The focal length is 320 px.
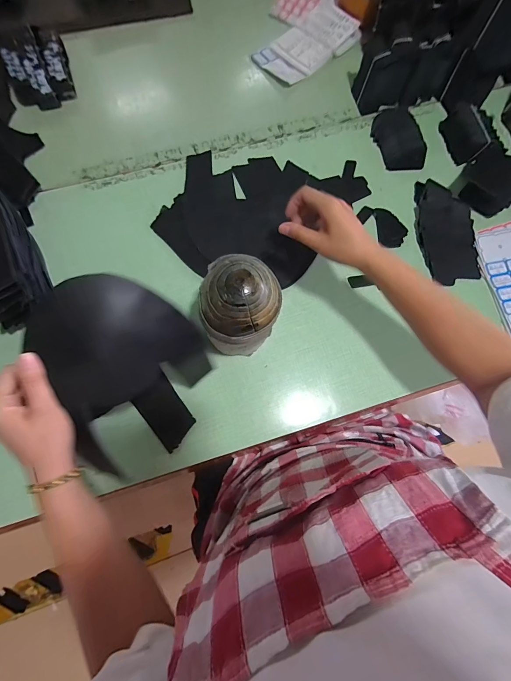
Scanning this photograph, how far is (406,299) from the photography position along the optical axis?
1.270 ft

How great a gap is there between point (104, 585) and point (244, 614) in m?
0.185

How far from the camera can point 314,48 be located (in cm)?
65.6

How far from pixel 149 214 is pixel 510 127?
0.709 m

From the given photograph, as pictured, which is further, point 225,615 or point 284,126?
point 284,126

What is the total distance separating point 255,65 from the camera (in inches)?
25.99

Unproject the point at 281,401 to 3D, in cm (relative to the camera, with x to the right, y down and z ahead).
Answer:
(4.1, 9.5, 50.3)

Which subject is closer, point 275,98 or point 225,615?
point 225,615

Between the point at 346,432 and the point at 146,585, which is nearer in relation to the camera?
the point at 146,585

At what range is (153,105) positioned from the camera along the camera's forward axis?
0.636m

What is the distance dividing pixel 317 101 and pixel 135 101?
36.0cm

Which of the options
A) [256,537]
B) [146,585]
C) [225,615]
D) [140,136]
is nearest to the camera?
[225,615]

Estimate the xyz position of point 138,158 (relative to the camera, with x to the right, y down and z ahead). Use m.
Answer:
(-0.217, -0.338, 0.600)

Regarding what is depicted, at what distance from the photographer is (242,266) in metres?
0.372

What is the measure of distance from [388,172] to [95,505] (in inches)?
27.20

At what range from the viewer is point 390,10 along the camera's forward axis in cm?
57.4

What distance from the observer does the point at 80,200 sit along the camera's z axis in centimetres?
57.2

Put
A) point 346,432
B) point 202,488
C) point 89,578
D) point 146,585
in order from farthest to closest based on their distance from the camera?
point 202,488 > point 346,432 > point 146,585 > point 89,578

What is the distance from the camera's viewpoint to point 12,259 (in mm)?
438

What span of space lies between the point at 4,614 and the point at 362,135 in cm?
169.4

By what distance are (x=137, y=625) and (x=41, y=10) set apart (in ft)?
3.318

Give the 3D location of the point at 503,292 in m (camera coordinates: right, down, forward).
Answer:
(0.420, -0.082, 0.546)

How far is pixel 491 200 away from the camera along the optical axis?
56.0 cm
